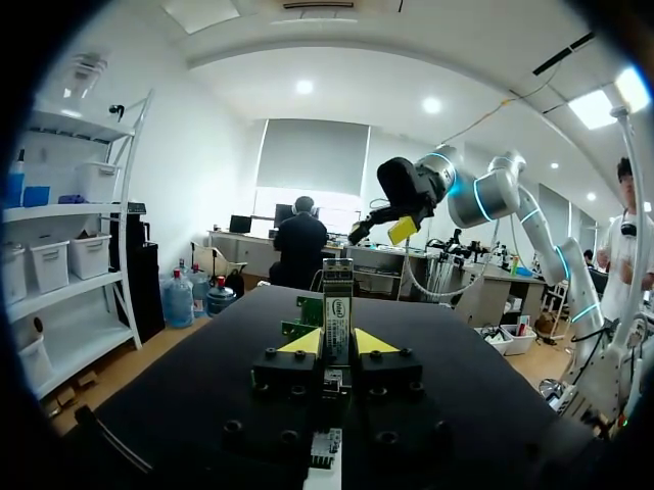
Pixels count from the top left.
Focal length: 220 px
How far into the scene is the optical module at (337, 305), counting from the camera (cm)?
It's about 11.6cm away.
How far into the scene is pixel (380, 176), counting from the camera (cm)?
It's about 37.2cm away.
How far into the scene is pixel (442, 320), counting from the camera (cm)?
It's about 58.3cm away.
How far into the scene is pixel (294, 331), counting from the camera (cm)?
It's about 18.9cm away.
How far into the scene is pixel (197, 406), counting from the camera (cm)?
It's about 17.6cm away.
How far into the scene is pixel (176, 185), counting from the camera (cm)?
It's about 173.6cm away.
